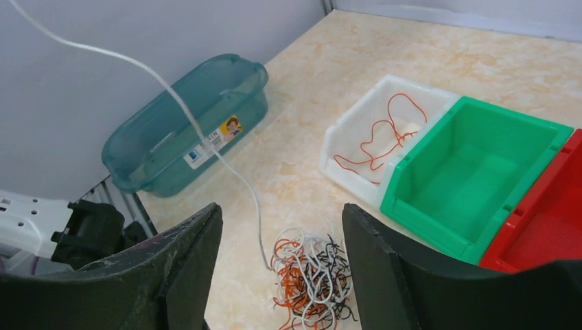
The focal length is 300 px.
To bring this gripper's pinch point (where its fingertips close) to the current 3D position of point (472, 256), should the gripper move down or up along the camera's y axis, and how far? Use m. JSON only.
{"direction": "down", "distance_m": 0.071}

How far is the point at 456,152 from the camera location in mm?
421

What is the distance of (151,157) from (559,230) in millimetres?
728

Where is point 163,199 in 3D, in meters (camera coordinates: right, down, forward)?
(-0.255, 0.064, 0.591)

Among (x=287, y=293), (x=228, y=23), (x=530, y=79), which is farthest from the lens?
(x=228, y=23)

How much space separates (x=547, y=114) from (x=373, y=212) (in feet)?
0.929

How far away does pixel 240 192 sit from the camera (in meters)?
0.531

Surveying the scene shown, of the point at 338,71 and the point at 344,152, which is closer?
the point at 344,152

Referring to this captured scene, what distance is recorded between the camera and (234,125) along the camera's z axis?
0.576 meters

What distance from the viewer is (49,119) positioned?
0.588 metres

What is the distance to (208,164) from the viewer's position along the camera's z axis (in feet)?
1.928

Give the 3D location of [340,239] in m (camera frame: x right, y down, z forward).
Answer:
(0.067, 0.100, 0.409)

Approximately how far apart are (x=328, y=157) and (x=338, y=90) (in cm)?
21.9

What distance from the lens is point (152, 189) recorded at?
1.792 ft

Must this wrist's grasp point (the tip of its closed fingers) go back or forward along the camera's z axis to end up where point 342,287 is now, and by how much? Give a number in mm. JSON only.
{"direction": "forward", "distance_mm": 198}

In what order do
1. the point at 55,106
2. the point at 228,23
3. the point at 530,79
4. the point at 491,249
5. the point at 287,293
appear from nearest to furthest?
the point at 491,249, the point at 287,293, the point at 530,79, the point at 55,106, the point at 228,23

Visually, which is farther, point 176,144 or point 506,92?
point 176,144

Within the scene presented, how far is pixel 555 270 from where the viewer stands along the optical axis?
3.6cm

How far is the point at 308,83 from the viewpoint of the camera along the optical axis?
2.167ft

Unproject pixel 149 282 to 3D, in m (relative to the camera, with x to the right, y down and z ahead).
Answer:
(-0.034, 0.028, 0.071)

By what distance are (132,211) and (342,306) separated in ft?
1.521

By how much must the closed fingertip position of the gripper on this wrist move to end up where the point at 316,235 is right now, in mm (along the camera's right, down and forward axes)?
(39, 77, 276)

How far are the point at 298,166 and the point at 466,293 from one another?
472mm

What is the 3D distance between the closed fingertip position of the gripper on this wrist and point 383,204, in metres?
0.257

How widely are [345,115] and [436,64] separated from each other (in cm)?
25.3

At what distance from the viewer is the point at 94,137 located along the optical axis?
0.651m
